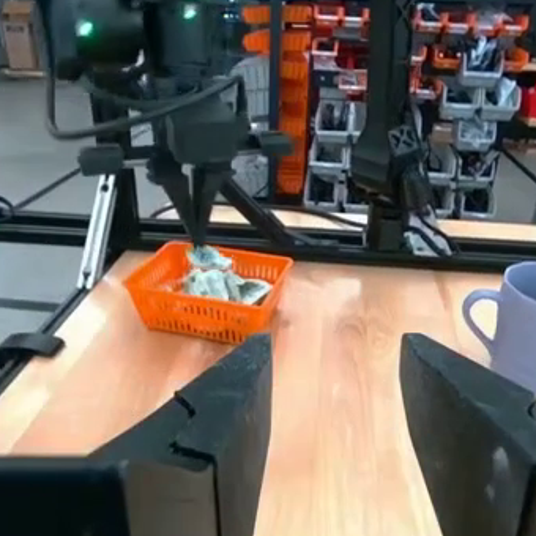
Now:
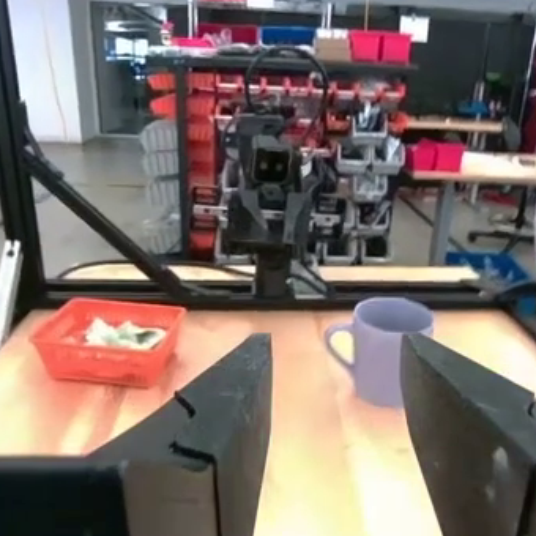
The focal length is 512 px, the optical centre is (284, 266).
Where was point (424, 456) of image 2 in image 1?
on the gripper
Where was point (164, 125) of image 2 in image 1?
[256, 62]
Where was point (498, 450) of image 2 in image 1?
on the gripper
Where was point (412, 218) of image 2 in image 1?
[513, 171]
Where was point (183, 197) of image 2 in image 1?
[272, 139]
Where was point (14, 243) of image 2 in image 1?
[109, 178]
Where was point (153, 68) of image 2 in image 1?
[246, 1]
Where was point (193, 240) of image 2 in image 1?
[280, 184]
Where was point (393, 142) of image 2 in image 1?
[508, 84]
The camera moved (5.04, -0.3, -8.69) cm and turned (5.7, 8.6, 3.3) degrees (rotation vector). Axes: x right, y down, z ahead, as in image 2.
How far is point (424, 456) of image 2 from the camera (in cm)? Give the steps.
Match in image 1: it moves with the camera, so can't triangulate
Depth ≈ 9.1 cm
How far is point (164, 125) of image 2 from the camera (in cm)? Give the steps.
Match in image 1: (256, 62)
Lens distortion: small
Without the rotation = (256, 62) rotated by (-5.7, -8.6, -3.3) degrees = (170, 120)
Disparity in x = 170 - 164 = 6 px, too small to triangulate
Depth ≈ 263.7 cm
